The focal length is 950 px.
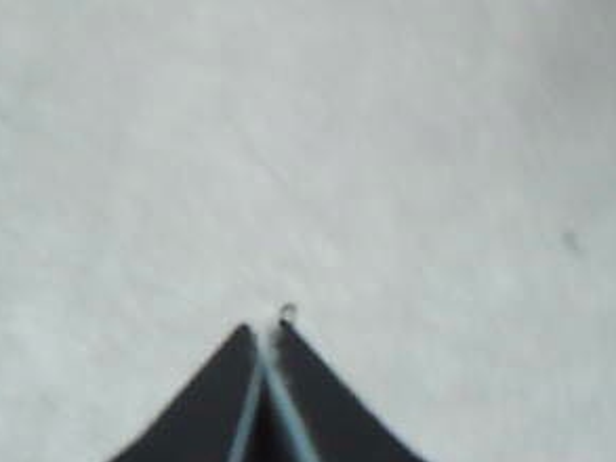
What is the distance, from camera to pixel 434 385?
15.52 inches

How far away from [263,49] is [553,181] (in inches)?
5.27

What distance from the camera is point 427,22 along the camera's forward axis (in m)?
0.401

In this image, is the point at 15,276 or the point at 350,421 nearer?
the point at 350,421

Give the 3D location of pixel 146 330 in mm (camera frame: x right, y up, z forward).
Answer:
(-67, -41, 392)

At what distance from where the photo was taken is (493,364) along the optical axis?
39.5 cm

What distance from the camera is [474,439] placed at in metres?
0.394

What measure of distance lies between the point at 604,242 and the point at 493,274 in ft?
0.157

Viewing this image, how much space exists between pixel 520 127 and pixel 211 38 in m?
0.136

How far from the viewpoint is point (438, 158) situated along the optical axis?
15.70 inches

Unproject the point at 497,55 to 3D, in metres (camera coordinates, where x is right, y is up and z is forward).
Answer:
(0.080, 0.075, 0.401)

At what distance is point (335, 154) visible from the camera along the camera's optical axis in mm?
398

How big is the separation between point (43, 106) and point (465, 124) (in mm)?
179

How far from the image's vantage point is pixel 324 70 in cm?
39.9

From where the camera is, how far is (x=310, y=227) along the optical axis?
396 millimetres

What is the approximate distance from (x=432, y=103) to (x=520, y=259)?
0.074 meters

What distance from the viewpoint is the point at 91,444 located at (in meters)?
0.390

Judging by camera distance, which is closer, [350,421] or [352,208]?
[350,421]

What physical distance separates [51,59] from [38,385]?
0.136 meters

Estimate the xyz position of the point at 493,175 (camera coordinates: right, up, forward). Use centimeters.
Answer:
(7.7, 2.4, 39.9)
